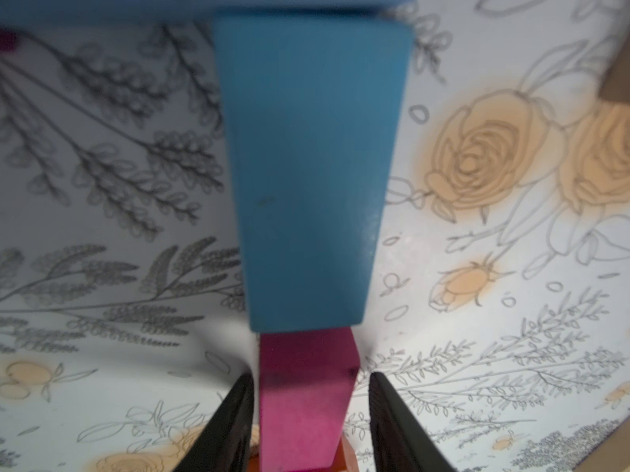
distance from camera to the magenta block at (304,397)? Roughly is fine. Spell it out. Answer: eight centimetres
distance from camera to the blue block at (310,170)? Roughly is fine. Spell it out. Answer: five centimetres
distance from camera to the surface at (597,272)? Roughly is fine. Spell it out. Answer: nine centimetres
